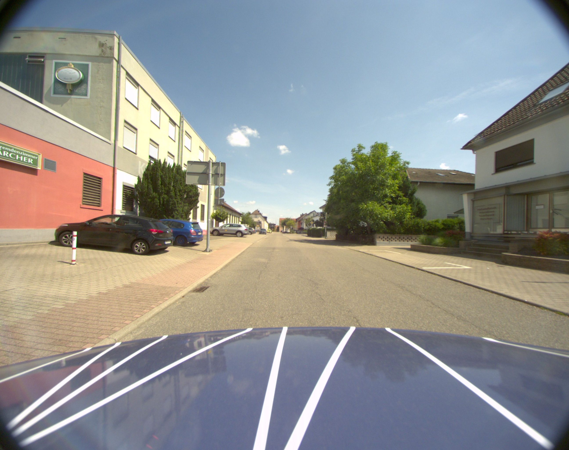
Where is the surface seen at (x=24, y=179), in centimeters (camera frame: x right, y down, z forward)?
(-948, -172, 726)

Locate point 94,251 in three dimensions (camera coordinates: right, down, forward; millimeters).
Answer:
(-7877, 971, 8212)

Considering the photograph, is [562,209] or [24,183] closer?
[24,183]

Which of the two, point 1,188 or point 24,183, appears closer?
point 1,188

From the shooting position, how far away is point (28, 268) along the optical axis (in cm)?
530

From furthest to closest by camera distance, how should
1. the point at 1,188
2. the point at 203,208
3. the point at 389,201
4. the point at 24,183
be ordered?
the point at 203,208 → the point at 389,201 → the point at 24,183 → the point at 1,188

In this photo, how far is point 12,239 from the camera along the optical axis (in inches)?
273

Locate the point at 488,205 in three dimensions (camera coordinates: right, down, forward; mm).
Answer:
(12670, -1374, 12458)

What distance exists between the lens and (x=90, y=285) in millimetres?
4762

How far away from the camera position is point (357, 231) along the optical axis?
21.3m

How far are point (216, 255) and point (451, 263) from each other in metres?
10.8

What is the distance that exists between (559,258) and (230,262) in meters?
11.9

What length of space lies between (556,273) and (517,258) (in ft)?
4.47

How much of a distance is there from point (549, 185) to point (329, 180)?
15.4 meters

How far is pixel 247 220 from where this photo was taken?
6104 cm

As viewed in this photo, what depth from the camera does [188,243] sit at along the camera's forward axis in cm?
1100

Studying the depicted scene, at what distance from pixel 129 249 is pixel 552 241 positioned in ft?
50.1

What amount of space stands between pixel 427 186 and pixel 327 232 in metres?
15.8

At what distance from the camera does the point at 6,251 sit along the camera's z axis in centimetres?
653

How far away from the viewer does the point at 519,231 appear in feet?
37.1

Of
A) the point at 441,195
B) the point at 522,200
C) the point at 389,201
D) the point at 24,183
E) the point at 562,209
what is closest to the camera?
the point at 24,183

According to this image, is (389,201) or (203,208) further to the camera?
(203,208)

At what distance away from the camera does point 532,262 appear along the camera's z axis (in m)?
6.86
